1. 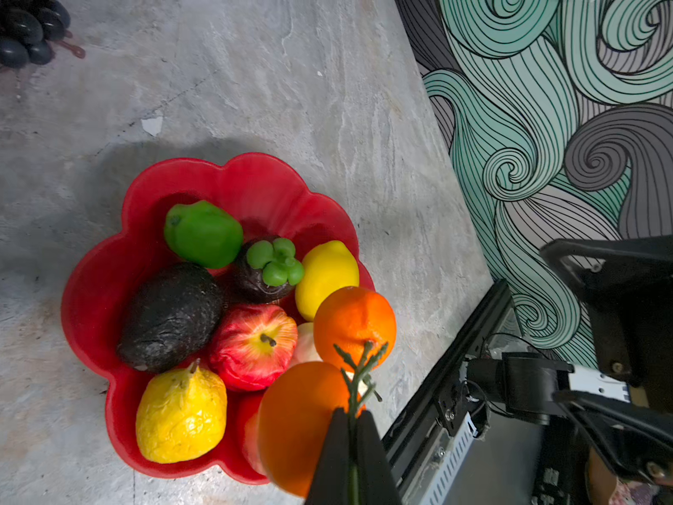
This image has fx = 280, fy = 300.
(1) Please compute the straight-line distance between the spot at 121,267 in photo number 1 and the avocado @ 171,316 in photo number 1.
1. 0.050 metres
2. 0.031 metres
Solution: 1
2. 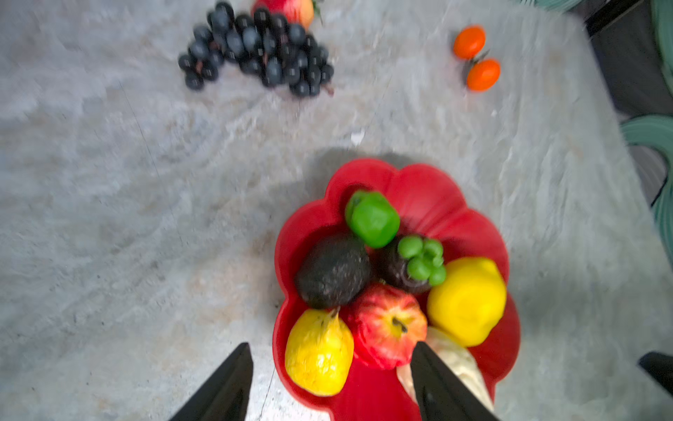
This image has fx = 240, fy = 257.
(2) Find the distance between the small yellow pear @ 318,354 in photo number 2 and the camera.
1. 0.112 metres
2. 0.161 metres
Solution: 2
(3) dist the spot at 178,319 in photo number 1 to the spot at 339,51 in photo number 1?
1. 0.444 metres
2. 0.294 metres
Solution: 1
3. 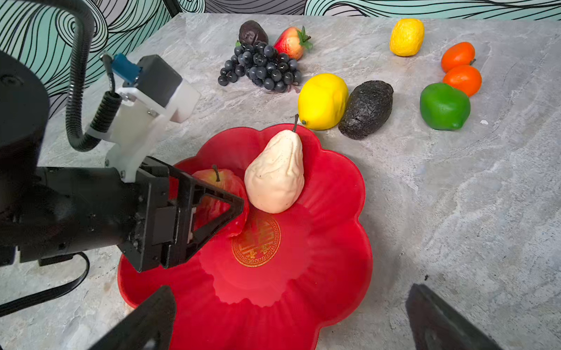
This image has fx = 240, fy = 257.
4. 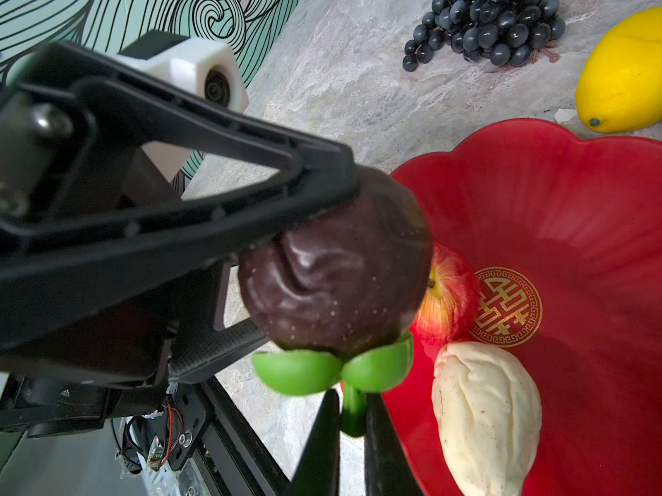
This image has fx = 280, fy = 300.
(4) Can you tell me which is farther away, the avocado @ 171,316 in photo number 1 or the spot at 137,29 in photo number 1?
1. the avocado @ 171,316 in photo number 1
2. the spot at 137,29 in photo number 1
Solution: 2
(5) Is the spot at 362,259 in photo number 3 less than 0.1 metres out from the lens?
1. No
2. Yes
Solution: 1
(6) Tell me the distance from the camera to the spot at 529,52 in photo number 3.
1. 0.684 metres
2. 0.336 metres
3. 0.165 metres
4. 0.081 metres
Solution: 2
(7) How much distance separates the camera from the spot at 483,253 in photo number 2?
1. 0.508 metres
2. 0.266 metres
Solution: 2
